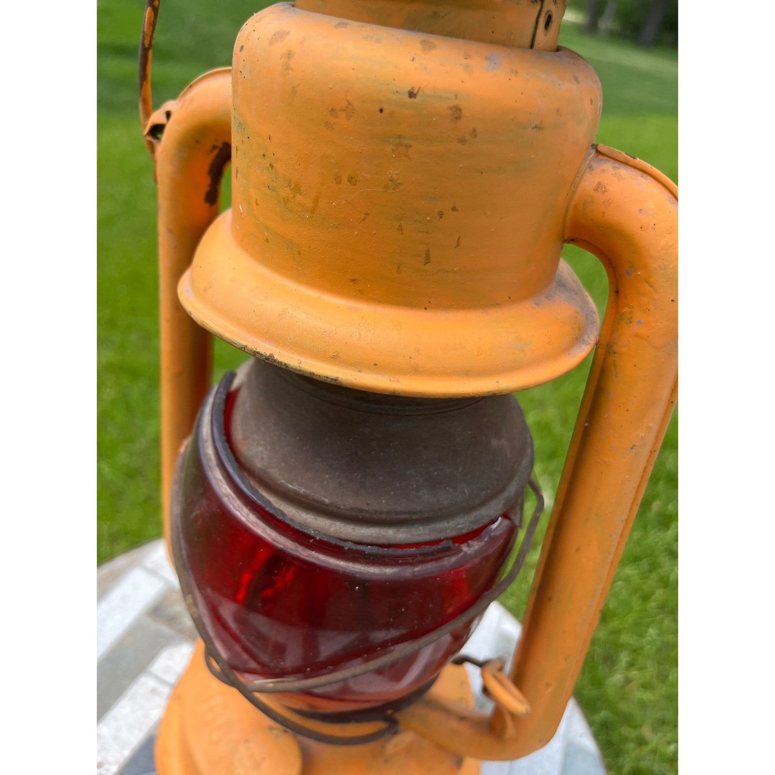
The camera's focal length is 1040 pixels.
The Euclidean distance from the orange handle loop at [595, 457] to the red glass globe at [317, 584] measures 3.3in.
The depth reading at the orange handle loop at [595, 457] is 11.4in.
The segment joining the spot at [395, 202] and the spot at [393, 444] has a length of 2.8in.
